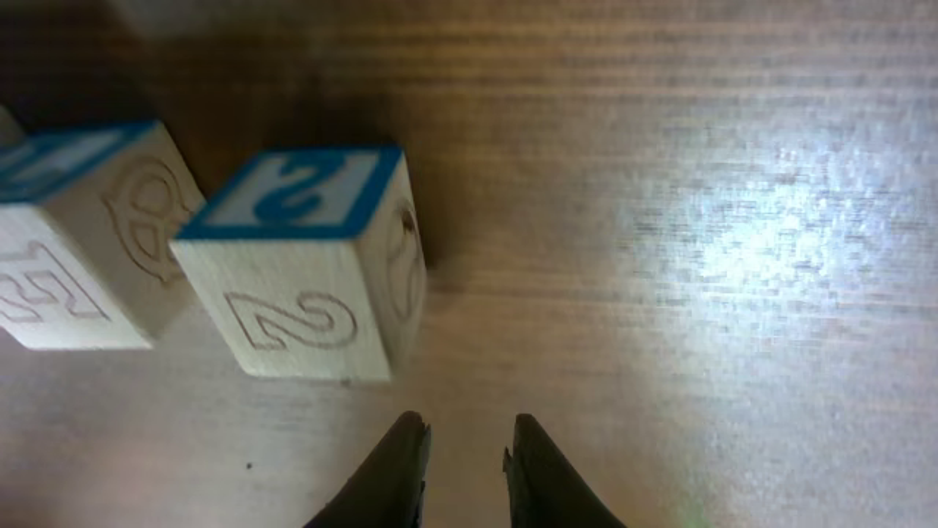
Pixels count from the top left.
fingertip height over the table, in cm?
2.8
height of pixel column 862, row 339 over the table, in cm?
0.0
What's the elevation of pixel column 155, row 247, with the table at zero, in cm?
1.8
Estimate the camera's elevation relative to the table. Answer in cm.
7.9
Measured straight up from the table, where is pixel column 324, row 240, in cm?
3.0
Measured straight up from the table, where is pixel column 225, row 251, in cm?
3.0
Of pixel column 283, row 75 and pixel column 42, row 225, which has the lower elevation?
pixel column 283, row 75
